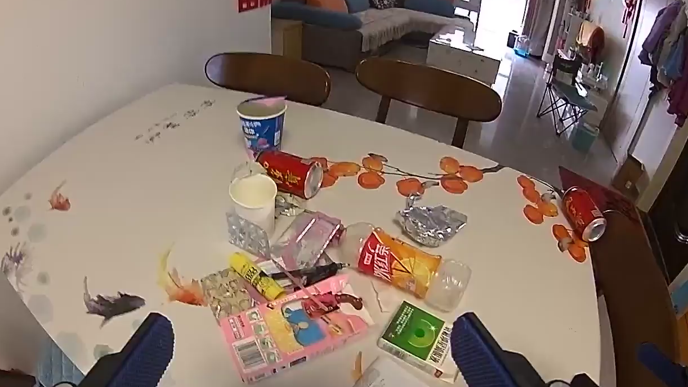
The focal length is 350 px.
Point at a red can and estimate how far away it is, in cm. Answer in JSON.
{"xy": [296, 175], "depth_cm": 57.0}
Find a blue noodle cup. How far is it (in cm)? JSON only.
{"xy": [262, 117], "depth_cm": 60.1}
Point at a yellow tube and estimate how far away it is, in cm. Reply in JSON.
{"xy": [240, 262], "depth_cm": 47.2}
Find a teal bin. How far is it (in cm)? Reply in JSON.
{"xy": [584, 134], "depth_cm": 228.9}
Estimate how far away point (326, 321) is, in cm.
41.8
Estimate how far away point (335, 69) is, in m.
3.22
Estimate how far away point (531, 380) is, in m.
0.07
